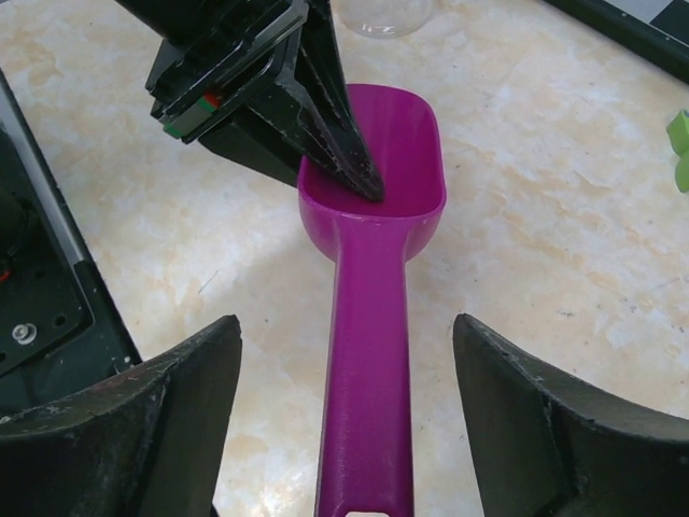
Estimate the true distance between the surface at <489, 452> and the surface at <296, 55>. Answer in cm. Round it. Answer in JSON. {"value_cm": 14}
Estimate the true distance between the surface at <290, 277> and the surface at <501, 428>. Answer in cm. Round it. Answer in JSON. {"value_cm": 22}
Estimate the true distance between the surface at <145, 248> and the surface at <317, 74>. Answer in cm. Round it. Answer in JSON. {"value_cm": 20}
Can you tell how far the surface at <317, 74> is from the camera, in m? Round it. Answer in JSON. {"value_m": 0.19}
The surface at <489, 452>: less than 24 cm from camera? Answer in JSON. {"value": true}
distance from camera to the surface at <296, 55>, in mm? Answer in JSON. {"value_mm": 169}
